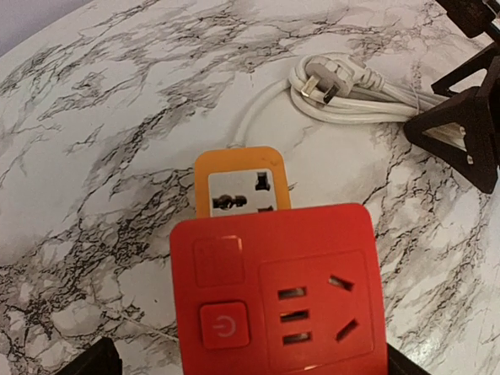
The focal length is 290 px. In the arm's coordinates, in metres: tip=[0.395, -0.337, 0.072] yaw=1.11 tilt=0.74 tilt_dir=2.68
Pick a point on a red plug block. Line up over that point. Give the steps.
Red plug block: pixel (277, 290)
Where the gripper would land: (238, 356)
Offset right in the picture ≈ 0.009 m
Offset up in the picture ≈ 0.024 m
Picture right, in the arm's axes = (cos(yaw), sin(yaw)) = (cos(1.11), sin(1.11)) = (0.445, 0.896)
Picture up, in the arm's axes = (-sin(yaw), cos(yaw)) = (-0.896, 0.445)
Move = offset right * picture right + offset up * picture up = 0.009 * (0.445, 0.896) + 0.024 * (-0.896, 0.445) = (-0.017, 0.019) m
Goal = tip + move = (0.395, -0.337) + (-0.017, 0.019) = (0.378, -0.318) m
Length of the move = sqrt((-0.017)^2 + 0.019^2) = 0.025 m
Already lined up (within 0.02 m)? 0.025 >= 0.02, so no
